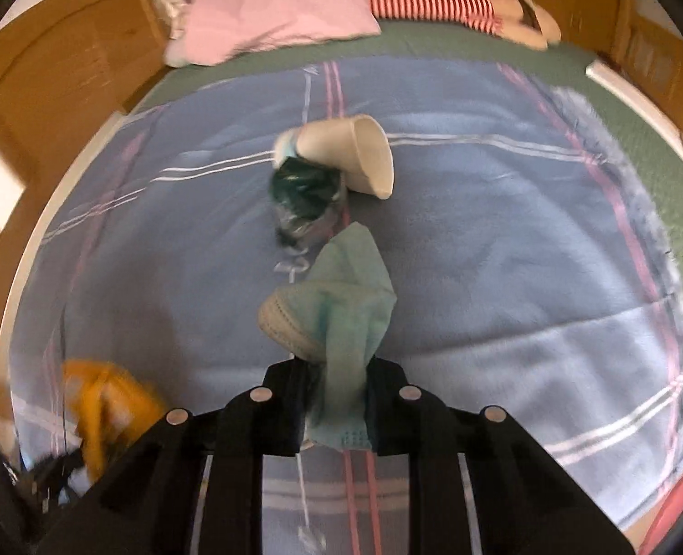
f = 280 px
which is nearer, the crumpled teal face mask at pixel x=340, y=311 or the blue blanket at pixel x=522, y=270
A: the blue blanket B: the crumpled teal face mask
B

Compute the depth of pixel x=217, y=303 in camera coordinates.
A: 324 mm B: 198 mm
B

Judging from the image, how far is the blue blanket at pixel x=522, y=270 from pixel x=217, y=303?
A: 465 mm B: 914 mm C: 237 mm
C

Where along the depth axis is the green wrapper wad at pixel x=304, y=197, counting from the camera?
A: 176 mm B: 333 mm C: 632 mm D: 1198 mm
A

